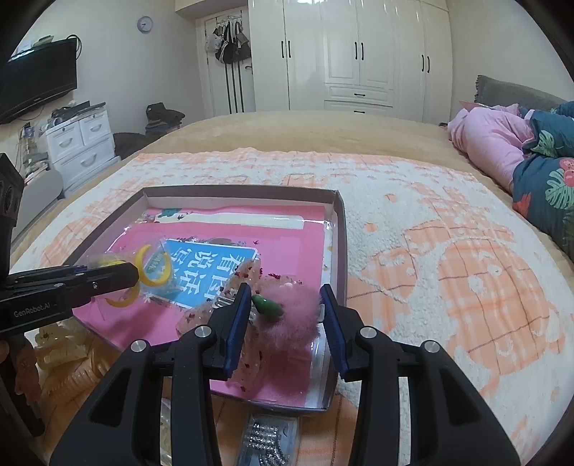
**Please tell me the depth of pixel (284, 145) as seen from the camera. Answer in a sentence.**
Judging by eye, pixel (284, 145) is 54.7 cm from the camera.

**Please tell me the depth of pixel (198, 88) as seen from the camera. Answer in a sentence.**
Judging by eye, pixel (198, 88) is 254.1 cm from the camera.

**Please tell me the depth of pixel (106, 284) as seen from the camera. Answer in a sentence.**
Judging by eye, pixel (106, 284) is 10.9 cm from the camera.

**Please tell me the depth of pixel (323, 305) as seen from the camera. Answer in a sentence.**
Judging by eye, pixel (323, 305) is 10.6 cm from the camera.

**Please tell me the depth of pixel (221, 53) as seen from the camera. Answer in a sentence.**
Judging by eye, pixel (221, 53) is 216.3 cm from the camera.

